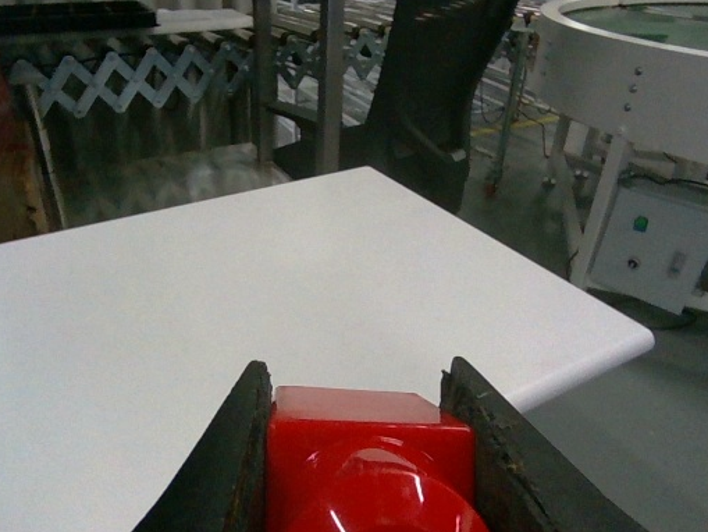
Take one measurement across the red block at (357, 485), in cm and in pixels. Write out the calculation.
Real size ~ 3.2 cm
Edge pixels: (267, 485), (475, 485)
Size in the image = 475 - 267 = 208 px
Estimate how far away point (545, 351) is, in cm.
53.1
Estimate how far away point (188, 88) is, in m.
1.701
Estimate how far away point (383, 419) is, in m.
0.086
